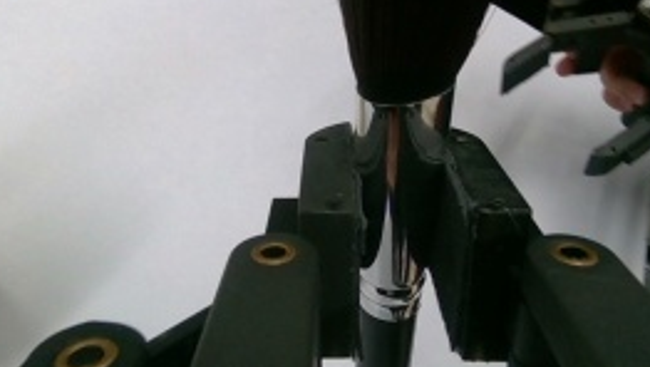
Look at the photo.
* **depth of the ferrule at (390,241):** 97 millimetres.
* **the spot at pixel (286,308) depth estimate:** 65 millimetres.
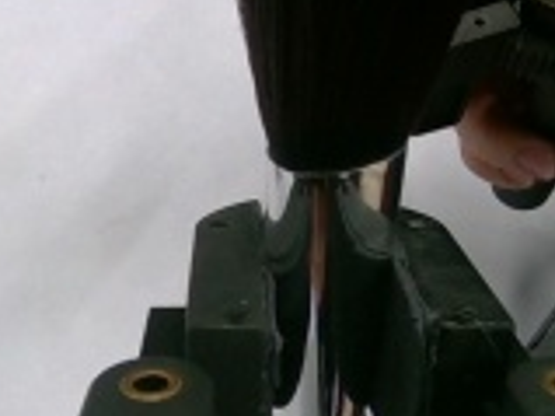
* **depth of the bristles at (354,1):** 75 millimetres.
* **the silver ferrule at (319,368) depth estimate:** 96 millimetres.
